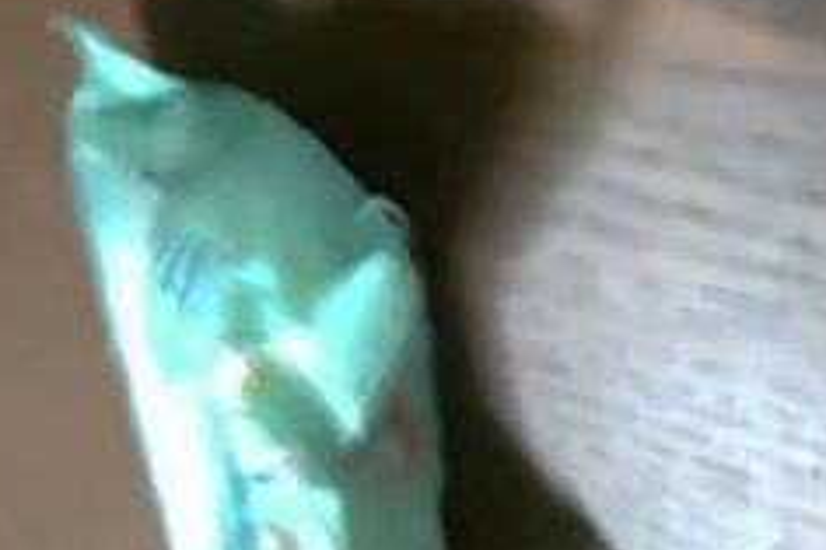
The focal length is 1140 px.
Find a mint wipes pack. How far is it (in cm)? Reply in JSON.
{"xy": [250, 250], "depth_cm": 13.5}
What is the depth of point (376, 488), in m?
0.148
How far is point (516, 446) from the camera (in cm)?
17.6
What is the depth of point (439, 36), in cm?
15.0
